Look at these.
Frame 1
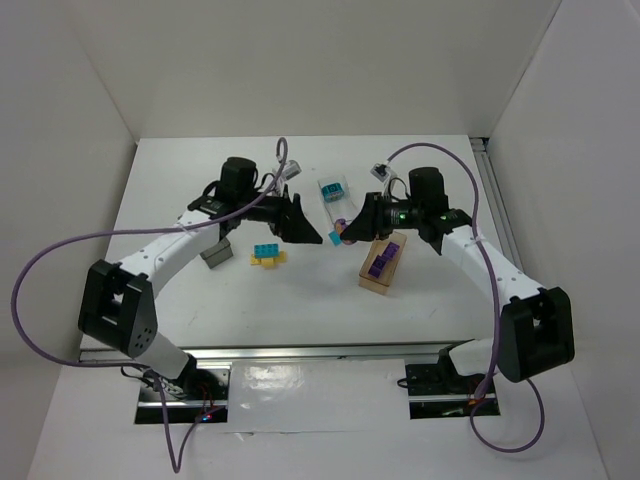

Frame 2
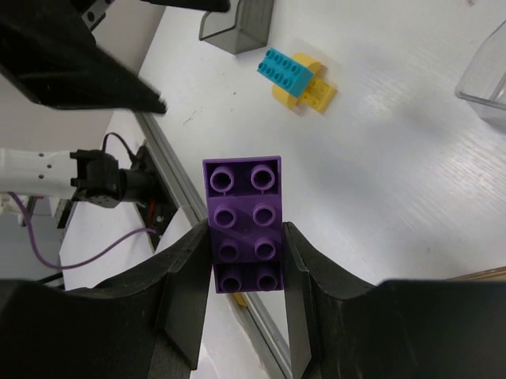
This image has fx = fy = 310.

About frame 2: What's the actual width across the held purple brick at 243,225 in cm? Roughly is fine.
Approx. 3 cm

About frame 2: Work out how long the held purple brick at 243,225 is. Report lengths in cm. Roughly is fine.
Approx. 6 cm

